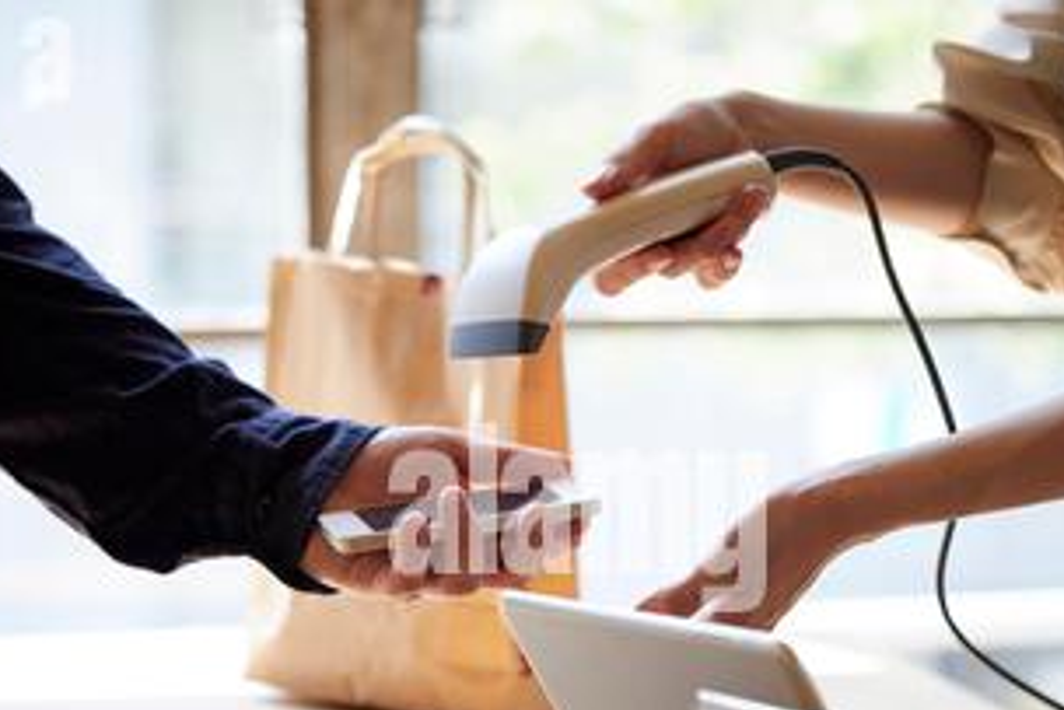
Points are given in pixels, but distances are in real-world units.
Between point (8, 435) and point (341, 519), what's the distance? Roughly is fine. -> roughly 0.2 m
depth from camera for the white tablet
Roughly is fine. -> It's roughly 1.9 m from the lens.
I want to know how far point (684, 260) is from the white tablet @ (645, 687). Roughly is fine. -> About 0.3 m apart.
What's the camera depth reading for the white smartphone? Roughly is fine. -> 2.1 m.
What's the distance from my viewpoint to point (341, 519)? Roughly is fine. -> Maybe 2.1 m.
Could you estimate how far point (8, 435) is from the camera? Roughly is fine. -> About 2.1 m.
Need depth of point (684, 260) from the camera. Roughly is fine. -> 2.2 m from the camera.
